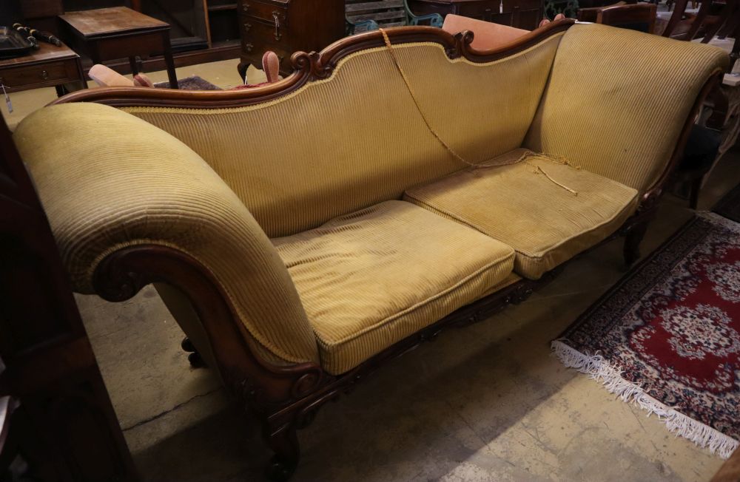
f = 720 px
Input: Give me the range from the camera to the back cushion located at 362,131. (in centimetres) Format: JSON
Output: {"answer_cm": 253.3}
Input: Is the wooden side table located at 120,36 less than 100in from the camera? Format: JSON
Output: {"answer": false}
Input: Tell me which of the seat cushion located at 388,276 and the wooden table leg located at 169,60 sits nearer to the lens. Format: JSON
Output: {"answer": "seat cushion"}
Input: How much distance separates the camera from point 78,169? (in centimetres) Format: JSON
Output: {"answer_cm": 176.6}
